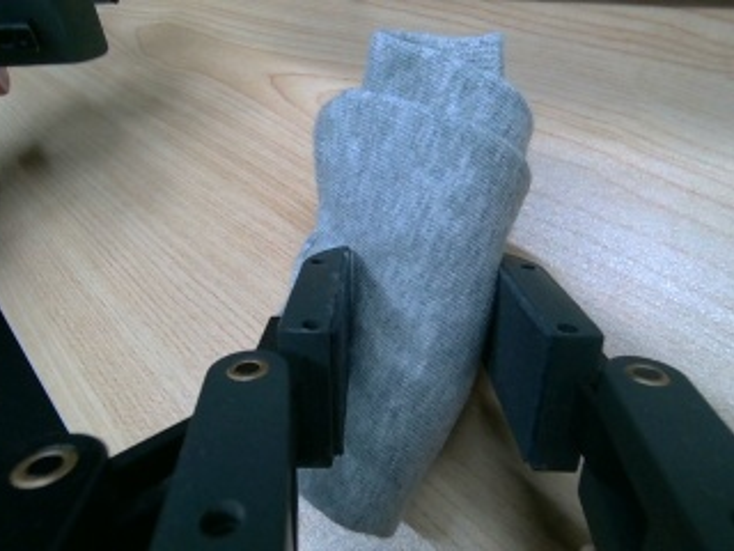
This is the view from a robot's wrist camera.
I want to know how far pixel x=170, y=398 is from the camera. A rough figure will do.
About 14 cm.

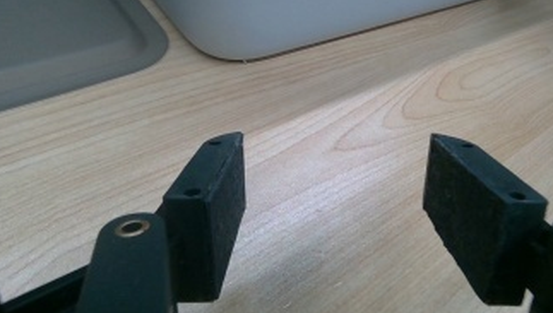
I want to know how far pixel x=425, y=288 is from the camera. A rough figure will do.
About 13 cm.

